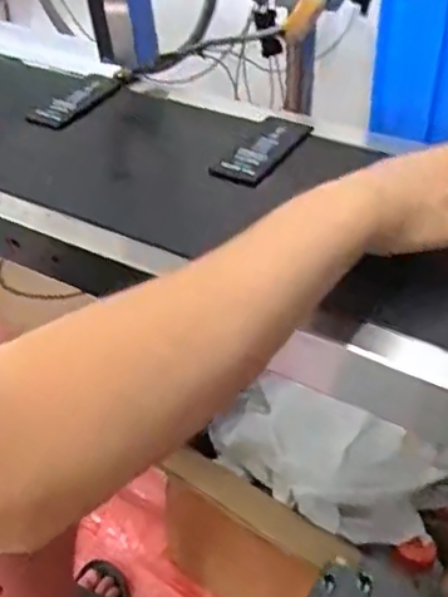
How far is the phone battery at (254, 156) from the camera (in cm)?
61.0
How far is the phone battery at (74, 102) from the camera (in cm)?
69.9
